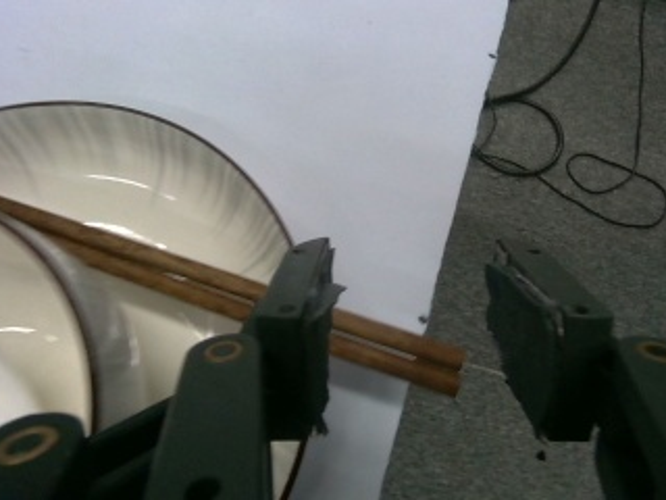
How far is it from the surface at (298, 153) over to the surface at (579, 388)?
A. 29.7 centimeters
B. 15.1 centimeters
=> B. 15.1 centimeters
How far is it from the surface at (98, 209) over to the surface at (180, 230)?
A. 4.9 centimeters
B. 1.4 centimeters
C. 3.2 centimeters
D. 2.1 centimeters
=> C. 3.2 centimeters
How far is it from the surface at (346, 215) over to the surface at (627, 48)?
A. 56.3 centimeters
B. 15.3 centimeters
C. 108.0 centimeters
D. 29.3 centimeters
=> C. 108.0 centimeters
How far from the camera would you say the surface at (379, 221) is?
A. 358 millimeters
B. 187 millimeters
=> B. 187 millimeters
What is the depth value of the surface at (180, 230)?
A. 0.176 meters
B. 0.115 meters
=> A. 0.176 meters
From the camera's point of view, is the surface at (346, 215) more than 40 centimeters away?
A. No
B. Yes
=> A. No
